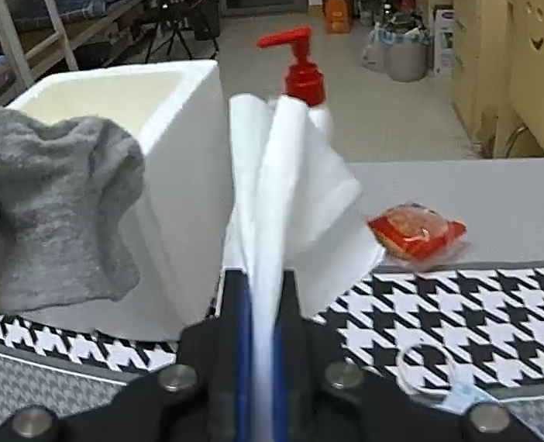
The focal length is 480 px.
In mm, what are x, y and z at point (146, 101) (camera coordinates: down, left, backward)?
(-100, 106, -383)

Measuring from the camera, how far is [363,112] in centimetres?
217.8

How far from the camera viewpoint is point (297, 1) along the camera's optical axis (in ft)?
11.80

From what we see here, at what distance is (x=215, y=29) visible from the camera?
3.23 meters

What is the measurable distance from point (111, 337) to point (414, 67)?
7.655 ft

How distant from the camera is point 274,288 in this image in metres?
0.12

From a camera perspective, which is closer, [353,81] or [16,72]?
[16,72]

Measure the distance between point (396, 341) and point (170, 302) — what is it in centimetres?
16.1

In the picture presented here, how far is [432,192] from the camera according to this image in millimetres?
458

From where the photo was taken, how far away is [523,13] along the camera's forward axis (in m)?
0.99

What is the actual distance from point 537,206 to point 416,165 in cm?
14.0

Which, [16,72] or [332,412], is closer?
[332,412]

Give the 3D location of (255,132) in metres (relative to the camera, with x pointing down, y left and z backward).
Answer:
(-0.028, 0.005, -0.150)

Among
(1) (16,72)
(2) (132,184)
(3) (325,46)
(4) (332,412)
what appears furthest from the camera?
(3) (325,46)

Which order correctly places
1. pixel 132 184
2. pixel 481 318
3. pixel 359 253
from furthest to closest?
pixel 481 318 > pixel 132 184 > pixel 359 253

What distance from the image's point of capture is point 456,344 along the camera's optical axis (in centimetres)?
31.9

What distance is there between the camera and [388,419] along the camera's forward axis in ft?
0.24

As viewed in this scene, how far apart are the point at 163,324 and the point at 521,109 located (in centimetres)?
116.9

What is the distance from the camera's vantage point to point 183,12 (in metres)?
2.80

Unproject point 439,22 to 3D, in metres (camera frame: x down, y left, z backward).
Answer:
(-1.003, -0.883, -2.205)

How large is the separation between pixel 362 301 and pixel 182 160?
0.17 meters

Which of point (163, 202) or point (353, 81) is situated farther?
point (353, 81)

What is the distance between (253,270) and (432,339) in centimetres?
24.9
